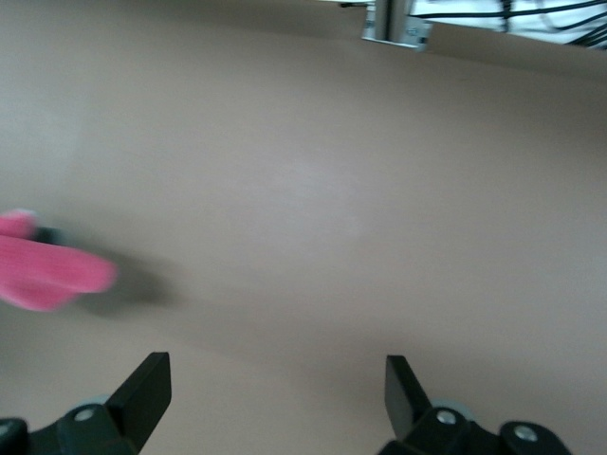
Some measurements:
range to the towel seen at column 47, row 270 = 42.4 centimeters
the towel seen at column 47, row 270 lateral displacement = Left 28.8 centimeters
